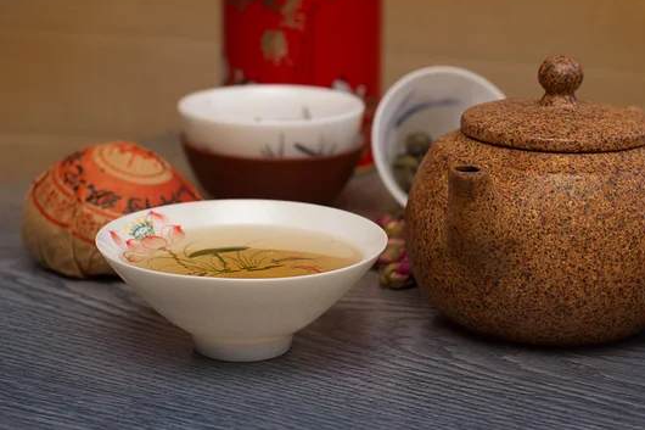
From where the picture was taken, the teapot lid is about 50.2 centimeters away.
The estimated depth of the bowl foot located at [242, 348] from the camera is 49.8 centimeters.
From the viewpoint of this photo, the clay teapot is 48.4 centimeters away.
